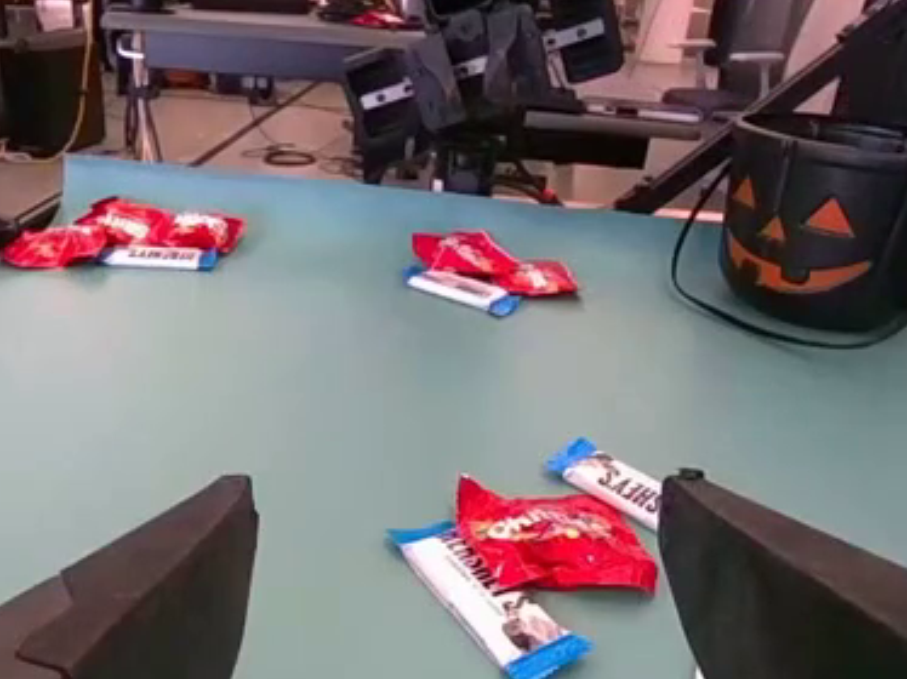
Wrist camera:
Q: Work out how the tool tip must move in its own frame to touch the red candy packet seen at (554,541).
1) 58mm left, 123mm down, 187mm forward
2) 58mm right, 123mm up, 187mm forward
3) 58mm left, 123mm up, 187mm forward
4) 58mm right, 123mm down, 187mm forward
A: 4
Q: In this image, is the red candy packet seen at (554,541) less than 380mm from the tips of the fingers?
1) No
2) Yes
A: 2
